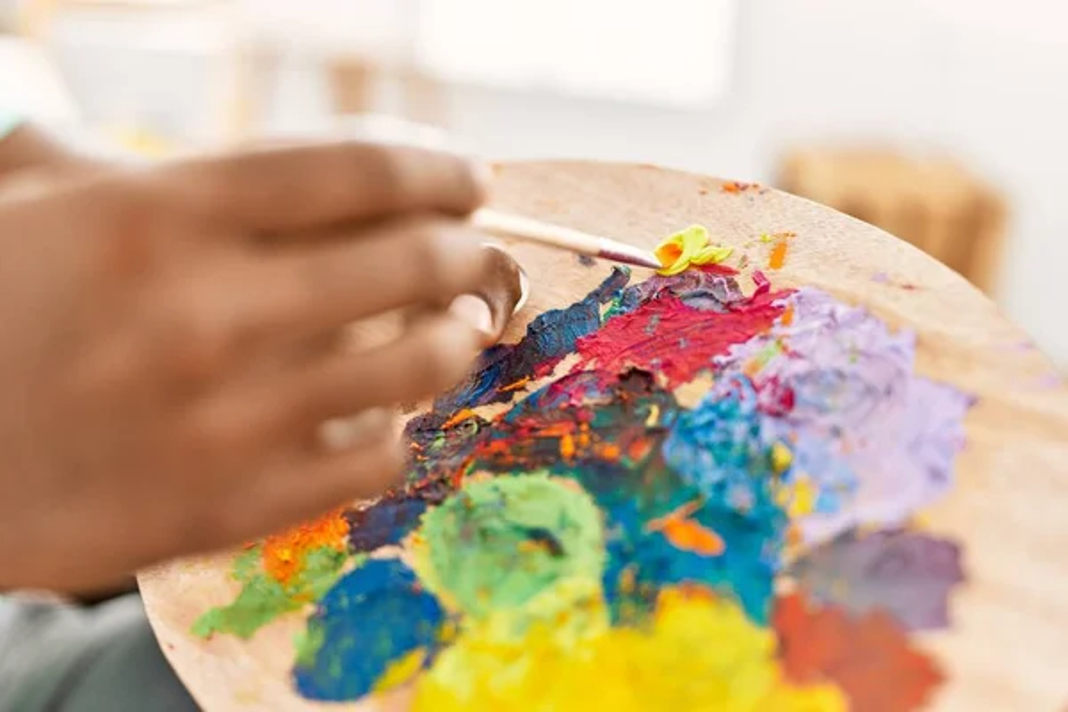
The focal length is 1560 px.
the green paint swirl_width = 4.5 cm.
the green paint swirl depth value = 37.7 cm.
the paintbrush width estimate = 0.5 cm.
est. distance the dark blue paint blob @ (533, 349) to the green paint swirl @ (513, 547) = 7.0 cm.
